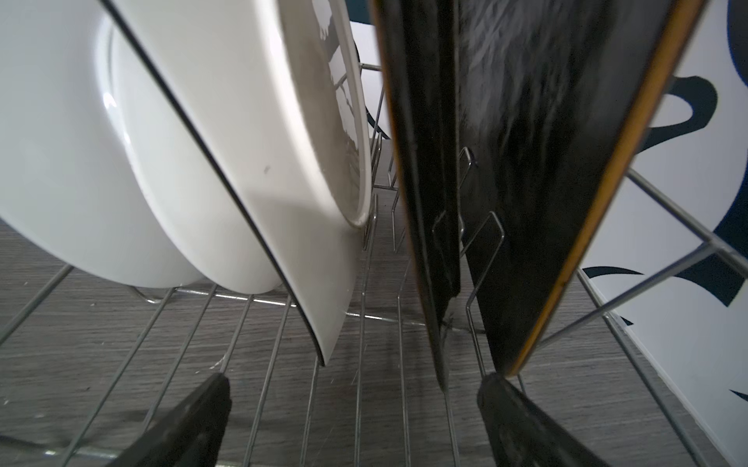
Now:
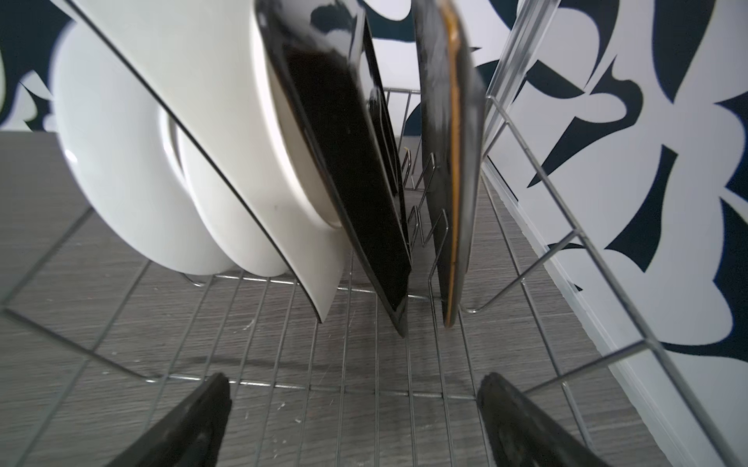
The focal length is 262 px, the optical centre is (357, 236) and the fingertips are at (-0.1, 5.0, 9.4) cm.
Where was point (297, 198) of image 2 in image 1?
[309, 178]
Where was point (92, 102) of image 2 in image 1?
out of view
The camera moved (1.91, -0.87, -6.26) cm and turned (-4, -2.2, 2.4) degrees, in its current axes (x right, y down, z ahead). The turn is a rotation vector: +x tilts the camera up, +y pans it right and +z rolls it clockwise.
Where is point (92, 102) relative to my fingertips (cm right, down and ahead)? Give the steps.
Same point in image 1: out of view, so can't triangulate
Depth by eye ≈ 14.4 cm
Right of the camera ≈ -14.6 cm
Down from the camera ≈ -7.0 cm
From the fingertips = (right, down, depth) - fingertips = (-14.6, -7.0, 14.4) - (-0.1, 5.0, 9.4) = (-14.5, -12.0, 5.0) cm
Between the fingers? no
